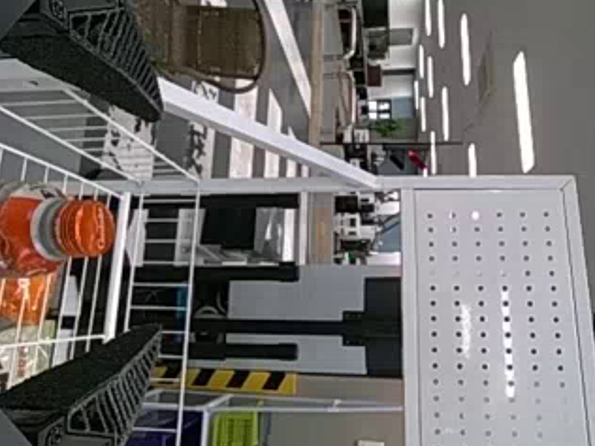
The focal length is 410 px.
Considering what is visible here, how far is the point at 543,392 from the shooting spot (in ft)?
1.29

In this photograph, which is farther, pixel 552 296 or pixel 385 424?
pixel 385 424

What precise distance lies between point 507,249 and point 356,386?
173.1 centimetres

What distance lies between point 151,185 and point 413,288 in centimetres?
33.8

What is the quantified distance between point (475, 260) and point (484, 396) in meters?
0.14

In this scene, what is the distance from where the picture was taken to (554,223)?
42.5 centimetres

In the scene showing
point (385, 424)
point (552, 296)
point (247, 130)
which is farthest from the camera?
point (385, 424)

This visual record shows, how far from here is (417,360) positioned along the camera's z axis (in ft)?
1.36

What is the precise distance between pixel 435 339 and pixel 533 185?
0.20 metres

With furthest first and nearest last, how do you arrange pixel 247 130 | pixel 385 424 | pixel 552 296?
1. pixel 385 424
2. pixel 552 296
3. pixel 247 130

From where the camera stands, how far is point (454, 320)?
1.373 ft

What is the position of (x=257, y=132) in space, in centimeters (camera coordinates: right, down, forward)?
(-3.3, -7.6, 34.8)

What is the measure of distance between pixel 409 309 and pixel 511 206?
162 millimetres

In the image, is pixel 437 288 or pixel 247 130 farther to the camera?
pixel 437 288

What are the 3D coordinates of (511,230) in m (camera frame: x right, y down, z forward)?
(0.234, 0.008, 0.430)

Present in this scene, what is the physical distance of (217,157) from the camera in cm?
302.4

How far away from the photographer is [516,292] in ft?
1.36

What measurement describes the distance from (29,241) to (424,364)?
0.36m

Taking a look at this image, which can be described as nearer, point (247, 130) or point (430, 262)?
point (247, 130)

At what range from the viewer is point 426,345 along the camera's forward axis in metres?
0.42

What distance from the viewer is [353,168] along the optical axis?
439mm

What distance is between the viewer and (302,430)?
1958 millimetres

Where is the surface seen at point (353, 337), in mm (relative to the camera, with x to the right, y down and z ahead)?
(179, 366, 1291)
